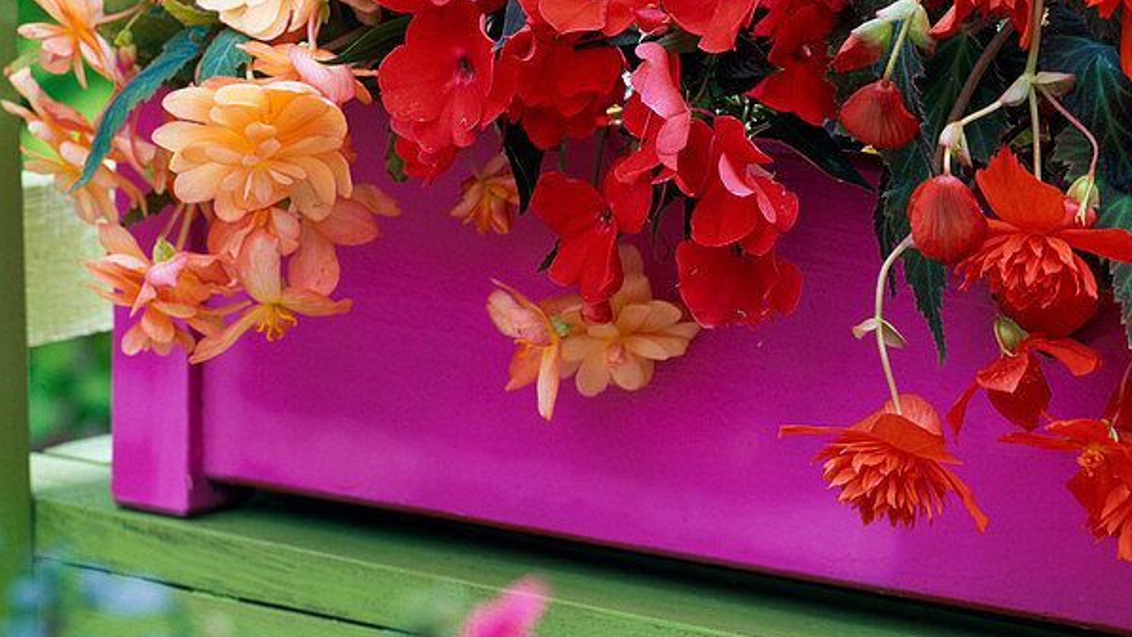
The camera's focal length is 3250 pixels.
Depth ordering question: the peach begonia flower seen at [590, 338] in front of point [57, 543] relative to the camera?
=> yes
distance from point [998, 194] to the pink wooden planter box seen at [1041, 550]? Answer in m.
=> 0.20 metres
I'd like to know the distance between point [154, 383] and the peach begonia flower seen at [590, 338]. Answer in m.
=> 0.29 metres
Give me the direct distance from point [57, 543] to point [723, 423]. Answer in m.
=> 0.36 metres
